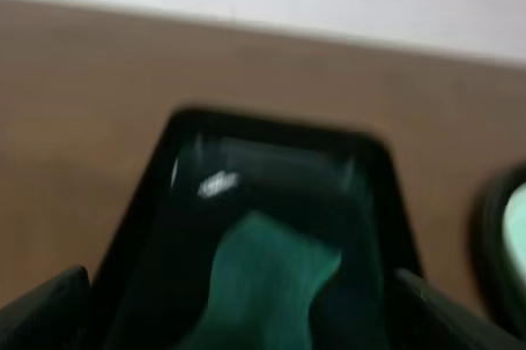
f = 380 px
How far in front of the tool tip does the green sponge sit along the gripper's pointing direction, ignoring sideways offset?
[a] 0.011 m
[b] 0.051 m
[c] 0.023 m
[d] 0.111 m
[d] 0.111 m
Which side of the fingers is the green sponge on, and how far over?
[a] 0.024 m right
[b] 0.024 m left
[a] 0.024 m right
